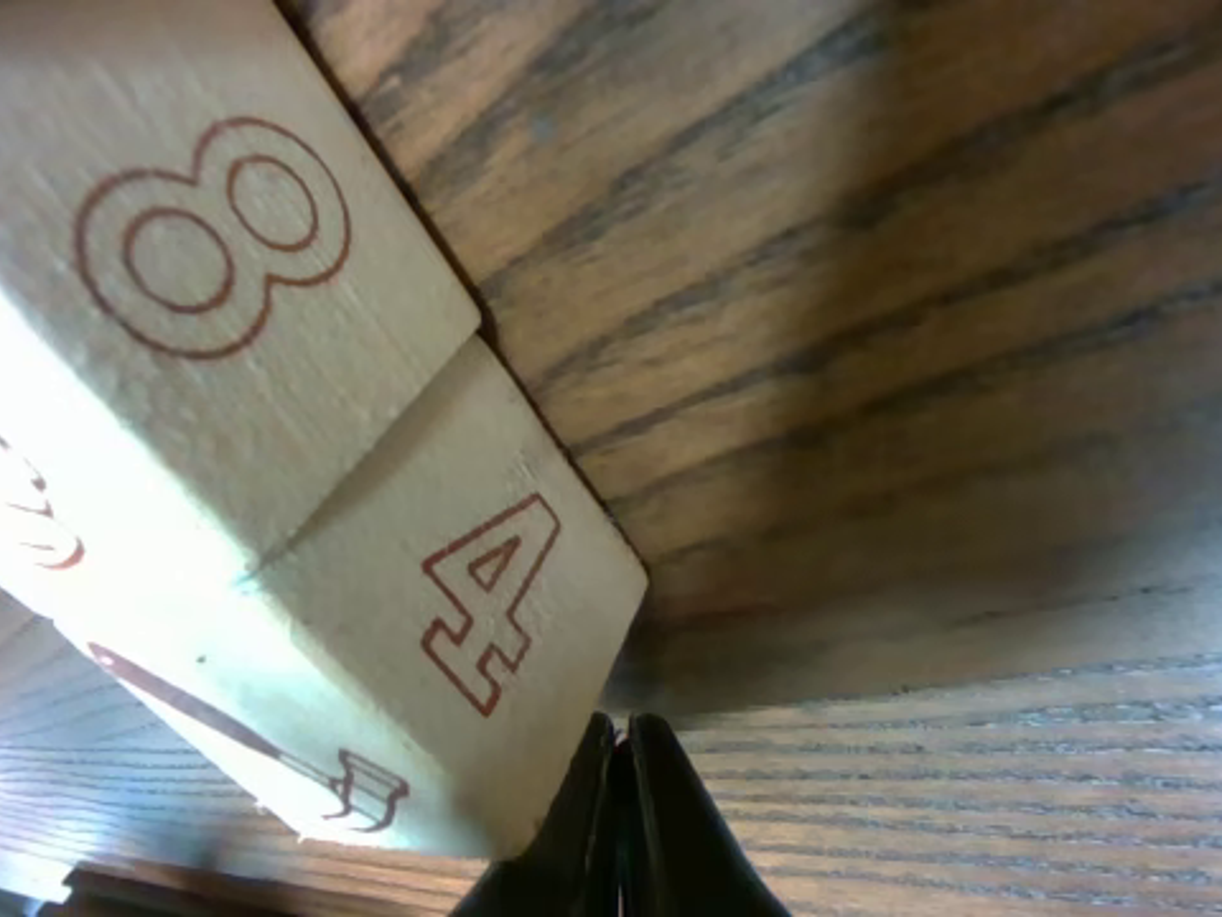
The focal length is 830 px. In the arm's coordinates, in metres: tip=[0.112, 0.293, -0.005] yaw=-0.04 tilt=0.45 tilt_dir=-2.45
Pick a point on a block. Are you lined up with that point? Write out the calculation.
Block: pixel (378, 683)
Where the gripper would land: (634, 708)
Error right in the picture ~ -0.009 m
Error up in the picture ~ 0.041 m
Picture right, in the arm's axes = (cos(yaw), sin(yaw)) = (cos(-0.04), sin(-0.04)) = (0.999, -0.040)
Picture up, in the arm's axes = (-sin(yaw), cos(yaw)) = (0.040, 0.999)
Move = error right * picture right + error up * picture up = -0.009 * (0.999, -0.040) + 0.041 * (0.040, 0.999) = (-0.007, 0.041) m
Target = tip + move = (0.112, 0.293) + (-0.007, 0.041) = (0.105, 0.334) m
Length of the move = sqrt((-0.007)**2 + 0.041**2) = 0.042 m
Lined up (within 0.02 m)? 0.042 >= 0.02, so no
